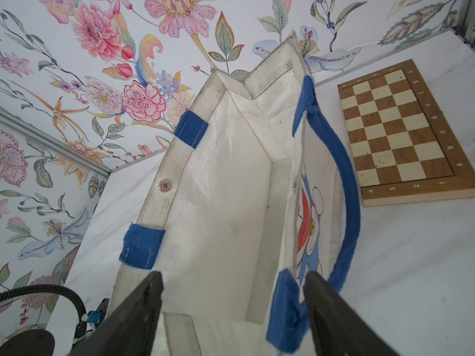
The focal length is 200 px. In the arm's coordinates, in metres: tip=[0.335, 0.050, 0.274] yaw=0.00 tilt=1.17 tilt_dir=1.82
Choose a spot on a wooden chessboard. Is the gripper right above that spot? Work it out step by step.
Wooden chessboard: pixel (411, 162)
Going straight down, the gripper lands at: (267, 295)
Error right in the picture ≈ 0.161 m
Error up in the picture ≈ 0.163 m
Picture right, in the arm's axes = (cos(yaw), sin(yaw)) = (cos(0.00), sin(0.00)) = (1.000, 0.000)
Picture up, in the arm's axes = (-sin(yaw), cos(yaw)) = (0.000, 1.000)
Move = error right × picture right + error up × picture up = 0.161 × (1.000, 0.000) + 0.163 × (0.000, 1.000) = (0.161, 0.163) m
Target = tip + move = (0.335, 0.050) + (0.161, 0.163) = (0.496, 0.213) m
Distance to move = √(0.161² + 0.163²) = 0.229 m
Lined up (within 0.02 m)? 0.229 ≥ 0.02, so no
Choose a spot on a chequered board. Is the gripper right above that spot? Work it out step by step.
Chequered board: pixel (396, 147)
Going straight down, the gripper lands at: (267, 295)
Error right in the picture ≈ 0.154 m
Error up in the picture ≈ 0.192 m
Picture right, in the arm's axes = (cos(yaw), sin(yaw)) = (cos(0.00), sin(0.00)) = (1.000, 0.000)
Picture up, in the arm's axes = (-sin(yaw), cos(yaw)) = (0.000, 1.000)
Move = error right × picture right + error up × picture up = 0.154 × (1.000, 0.000) + 0.192 × (0.000, 1.000) = (0.154, 0.192) m
Target = tip + move = (0.335, 0.050) + (0.154, 0.192) = (0.489, 0.242) m
Distance to move = √(0.154² + 0.192²) = 0.246 m
Lined up (within 0.02 m)? 0.246 ≥ 0.02, so no
